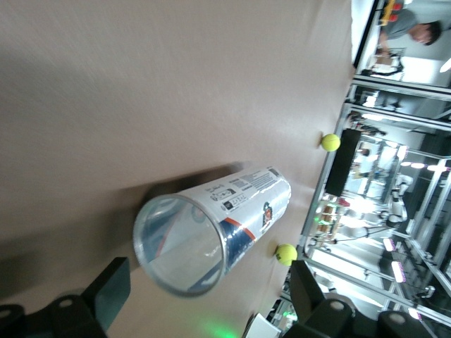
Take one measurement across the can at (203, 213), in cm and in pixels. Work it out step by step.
Real size ≈ 6.9 cm
Edges: (180, 191), (245, 253)
Apparent size = √((245 - 180)² + (253 - 191)²) = 90 px
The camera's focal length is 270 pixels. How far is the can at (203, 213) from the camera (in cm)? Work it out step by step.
Depth = focal length · real size / apparent size = 270 · 6.9 / 90 = 20.7 cm
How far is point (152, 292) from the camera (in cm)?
25.2
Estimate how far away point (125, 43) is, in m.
0.146
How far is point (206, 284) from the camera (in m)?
0.195
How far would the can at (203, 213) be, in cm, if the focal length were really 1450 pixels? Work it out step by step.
Depth = focal length · real size / apparent size = 1450 · 6.9 / 90 = 111.2 cm
